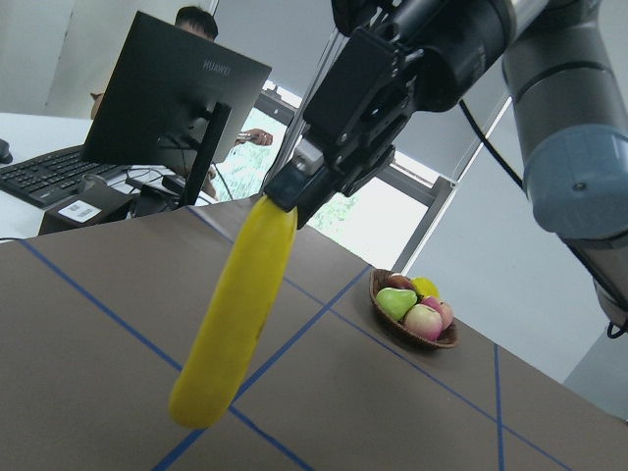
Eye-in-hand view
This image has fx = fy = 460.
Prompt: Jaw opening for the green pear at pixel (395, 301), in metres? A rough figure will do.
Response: 0.07 metres

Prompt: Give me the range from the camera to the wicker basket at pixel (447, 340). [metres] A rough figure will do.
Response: 0.96 metres

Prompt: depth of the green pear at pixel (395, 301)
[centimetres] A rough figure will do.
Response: 95 centimetres

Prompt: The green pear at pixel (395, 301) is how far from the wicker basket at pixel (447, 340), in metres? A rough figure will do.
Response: 0.14 metres

